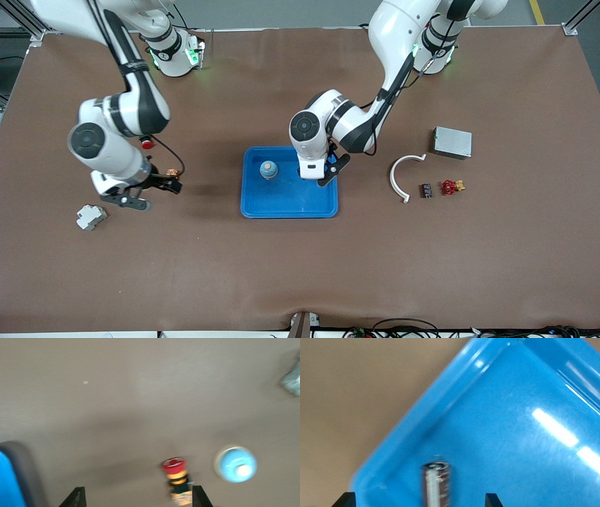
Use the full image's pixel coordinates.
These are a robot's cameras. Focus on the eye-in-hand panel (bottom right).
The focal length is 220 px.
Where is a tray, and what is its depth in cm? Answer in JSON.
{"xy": [523, 425], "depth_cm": 21.7}
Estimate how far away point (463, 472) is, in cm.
23.4
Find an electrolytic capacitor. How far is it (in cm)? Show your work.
Pixel: (437, 494)
Edge pixels: (423, 495), (448, 495)
Apparent size = 448 - 423 = 25 px
Real size ≈ 2.5 cm
Distance = focal length · real size / apparent size = 220 · 2.5 / 25 = 22.0 cm
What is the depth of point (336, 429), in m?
0.261
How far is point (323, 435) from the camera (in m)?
0.265
